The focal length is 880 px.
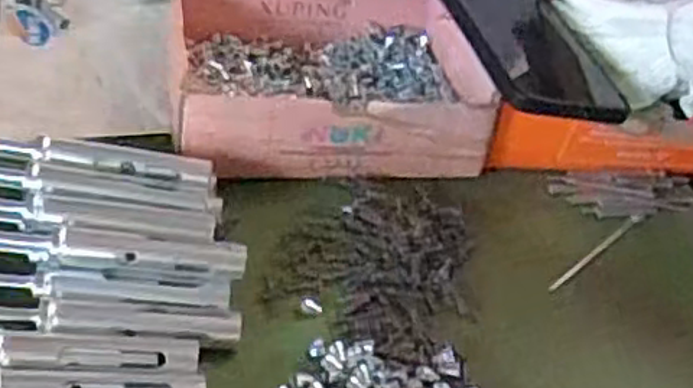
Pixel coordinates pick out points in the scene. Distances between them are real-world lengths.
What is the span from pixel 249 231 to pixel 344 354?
0.281 feet

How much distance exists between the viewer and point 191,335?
0.385m

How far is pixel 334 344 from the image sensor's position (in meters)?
0.405

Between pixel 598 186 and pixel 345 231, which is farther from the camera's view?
pixel 598 186

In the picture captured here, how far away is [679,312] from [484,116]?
0.143 m

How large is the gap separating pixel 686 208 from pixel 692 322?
0.081 meters

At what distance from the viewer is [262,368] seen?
1.276ft

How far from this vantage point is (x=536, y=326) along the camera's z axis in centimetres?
43.6

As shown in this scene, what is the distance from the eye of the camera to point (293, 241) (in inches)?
17.53

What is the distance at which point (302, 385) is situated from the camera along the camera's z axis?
1.264 ft

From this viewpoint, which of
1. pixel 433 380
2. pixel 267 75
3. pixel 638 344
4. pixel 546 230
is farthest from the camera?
pixel 267 75

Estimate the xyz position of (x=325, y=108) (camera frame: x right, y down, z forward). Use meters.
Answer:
(-0.011, -0.044, 0.456)

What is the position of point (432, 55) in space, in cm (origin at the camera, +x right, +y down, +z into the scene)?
(5.5, -8.8, 56.1)

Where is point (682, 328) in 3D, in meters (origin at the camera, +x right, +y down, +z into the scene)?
(0.170, 0.068, 0.453)

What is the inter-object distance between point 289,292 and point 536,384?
0.123m

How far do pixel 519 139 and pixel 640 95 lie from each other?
8.1cm

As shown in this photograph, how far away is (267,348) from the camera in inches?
15.65

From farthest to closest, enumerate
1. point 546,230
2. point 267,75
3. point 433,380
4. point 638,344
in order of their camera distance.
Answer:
1. point 267,75
2. point 546,230
3. point 638,344
4. point 433,380

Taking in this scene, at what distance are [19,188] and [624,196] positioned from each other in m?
0.331

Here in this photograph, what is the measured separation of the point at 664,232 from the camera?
0.495 metres

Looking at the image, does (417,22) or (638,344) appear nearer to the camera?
(638,344)

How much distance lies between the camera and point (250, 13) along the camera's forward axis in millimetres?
553

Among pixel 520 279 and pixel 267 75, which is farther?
pixel 267 75
